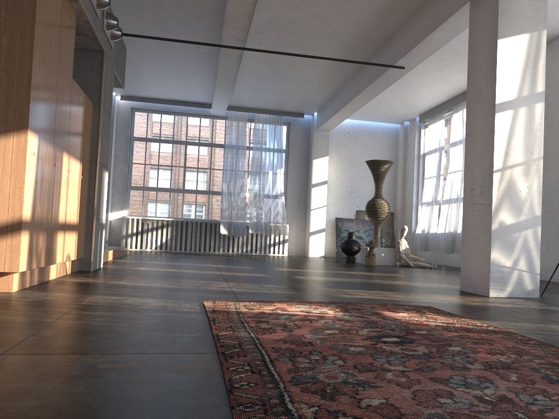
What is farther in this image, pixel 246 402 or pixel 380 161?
pixel 380 161

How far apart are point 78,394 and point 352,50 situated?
8337 mm

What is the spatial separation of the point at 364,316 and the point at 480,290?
243cm

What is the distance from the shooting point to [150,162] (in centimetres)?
1308

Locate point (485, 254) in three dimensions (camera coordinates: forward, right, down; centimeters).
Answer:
(502, 217, 47)

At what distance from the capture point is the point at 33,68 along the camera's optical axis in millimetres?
3912

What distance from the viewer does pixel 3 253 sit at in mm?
3796

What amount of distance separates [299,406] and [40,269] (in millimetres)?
3771

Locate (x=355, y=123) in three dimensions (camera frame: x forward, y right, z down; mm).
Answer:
(14123, 2197, -2492)

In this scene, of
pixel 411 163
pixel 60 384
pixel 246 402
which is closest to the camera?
pixel 246 402

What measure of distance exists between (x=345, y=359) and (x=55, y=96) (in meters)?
3.77

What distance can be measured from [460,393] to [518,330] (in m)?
1.61

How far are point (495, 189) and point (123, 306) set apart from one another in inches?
149

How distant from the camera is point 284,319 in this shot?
2.96 meters

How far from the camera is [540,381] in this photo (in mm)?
1838

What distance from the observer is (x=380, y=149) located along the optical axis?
46.6ft

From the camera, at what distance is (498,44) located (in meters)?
5.05

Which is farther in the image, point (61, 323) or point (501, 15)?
point (501, 15)

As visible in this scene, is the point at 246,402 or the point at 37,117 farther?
the point at 37,117

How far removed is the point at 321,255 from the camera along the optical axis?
1338 cm

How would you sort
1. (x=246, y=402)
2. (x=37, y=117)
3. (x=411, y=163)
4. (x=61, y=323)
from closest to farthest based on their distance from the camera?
(x=246, y=402)
(x=61, y=323)
(x=37, y=117)
(x=411, y=163)

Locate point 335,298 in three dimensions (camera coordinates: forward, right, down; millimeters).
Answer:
(4259, 493, 785)

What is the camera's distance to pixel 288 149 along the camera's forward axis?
1373 cm
